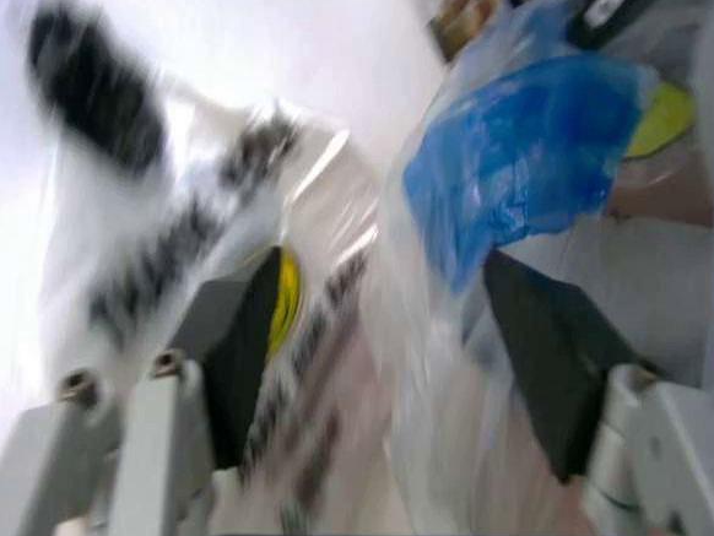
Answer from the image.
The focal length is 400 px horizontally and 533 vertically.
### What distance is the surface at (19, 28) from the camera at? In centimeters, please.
33.2 cm

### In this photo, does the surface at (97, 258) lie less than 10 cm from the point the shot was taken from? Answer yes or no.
No

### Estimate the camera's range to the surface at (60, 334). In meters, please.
0.261 m

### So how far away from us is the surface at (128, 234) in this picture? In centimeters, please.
32.7 cm

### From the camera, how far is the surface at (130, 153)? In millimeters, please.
344 mm

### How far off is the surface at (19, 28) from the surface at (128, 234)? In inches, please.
6.4 in

